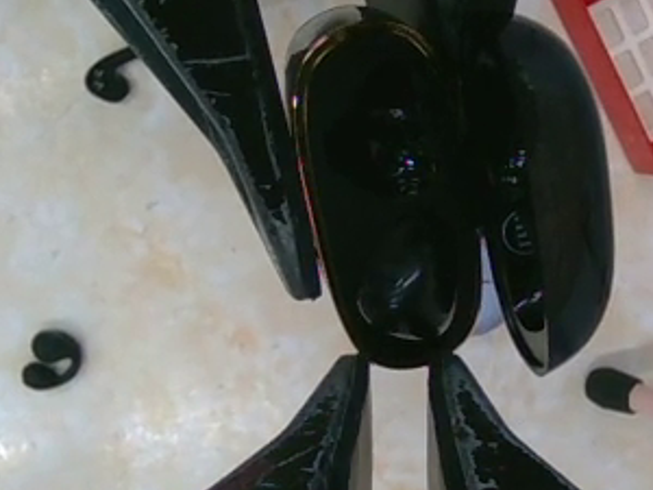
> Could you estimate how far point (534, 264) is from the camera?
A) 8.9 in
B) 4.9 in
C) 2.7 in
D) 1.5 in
B) 4.9 in
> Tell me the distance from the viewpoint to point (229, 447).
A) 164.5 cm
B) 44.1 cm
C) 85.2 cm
B) 44.1 cm
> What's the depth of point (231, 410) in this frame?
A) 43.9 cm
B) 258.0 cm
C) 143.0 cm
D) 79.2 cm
A) 43.9 cm
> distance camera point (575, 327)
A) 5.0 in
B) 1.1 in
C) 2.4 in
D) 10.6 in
A) 5.0 in
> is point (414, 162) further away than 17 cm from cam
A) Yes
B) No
B) No
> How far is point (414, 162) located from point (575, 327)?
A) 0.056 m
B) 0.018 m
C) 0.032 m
C) 0.032 m
